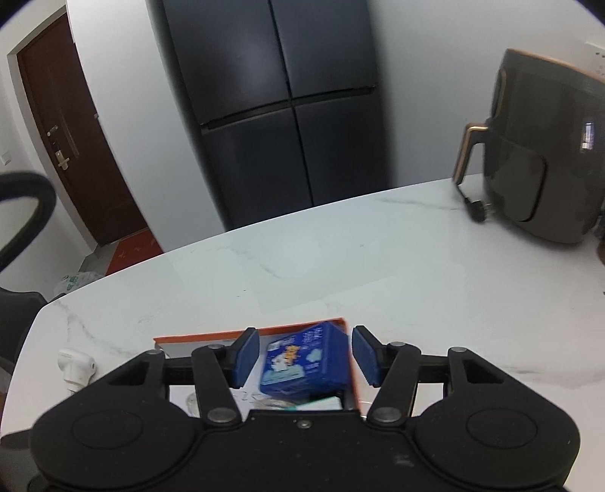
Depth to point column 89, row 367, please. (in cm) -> 30.9 centimetres
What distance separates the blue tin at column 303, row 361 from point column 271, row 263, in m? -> 0.224 metres
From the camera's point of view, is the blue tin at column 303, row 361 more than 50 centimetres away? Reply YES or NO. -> NO
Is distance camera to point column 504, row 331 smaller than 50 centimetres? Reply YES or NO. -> YES
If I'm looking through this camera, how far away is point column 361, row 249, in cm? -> 42.2 centimetres
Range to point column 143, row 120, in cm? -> 89.9 centimetres
